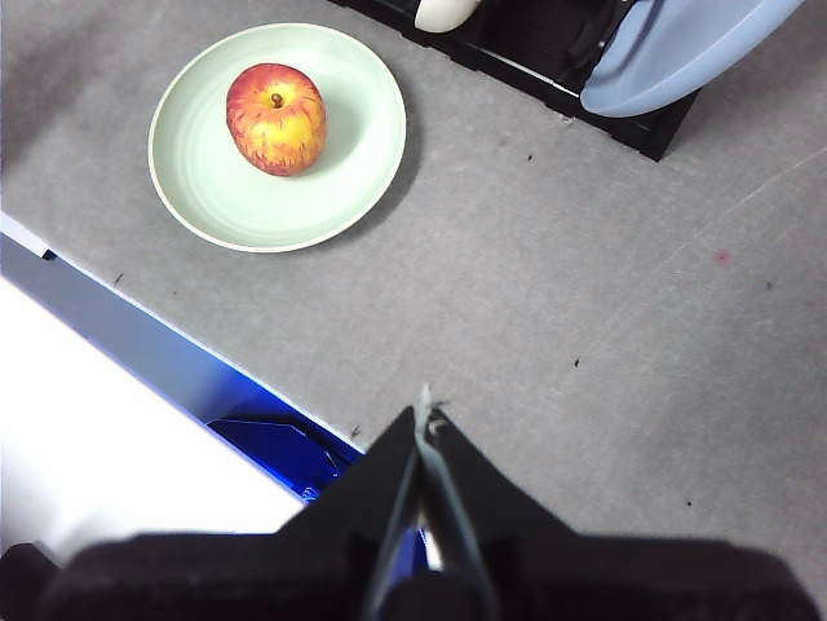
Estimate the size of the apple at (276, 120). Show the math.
Real size ≈ 7.6 cm
Opposite edges: (276, 64), (276, 175)
Apparent size = 175 - 64 = 111 px
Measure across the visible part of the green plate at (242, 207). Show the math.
Real size ≈ 19.6 cm
Opposite edges: (149, 137), (403, 137)
Apparent size = 403 - 149 = 254 px
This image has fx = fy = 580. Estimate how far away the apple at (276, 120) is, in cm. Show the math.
Distance from the camera = focal length · real size / apparent size = 580 · 7.6 / 111 = 39.7 cm
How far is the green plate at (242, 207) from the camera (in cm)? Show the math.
Distance from the camera = focal length · real size / apparent size = 580 · 19.6 / 254 = 44.8 cm
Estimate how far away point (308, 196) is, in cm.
45.4
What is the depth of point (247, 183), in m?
0.459
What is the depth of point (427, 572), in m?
0.074
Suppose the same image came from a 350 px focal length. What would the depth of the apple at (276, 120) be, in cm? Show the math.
Distance from the camera = focal length · real size / apparent size = 350 · 7.6 / 111 = 24.0 cm
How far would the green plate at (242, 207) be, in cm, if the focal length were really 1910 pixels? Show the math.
Distance from the camera = focal length · real size / apparent size = 1910 · 19.6 / 254 = 147.4 cm
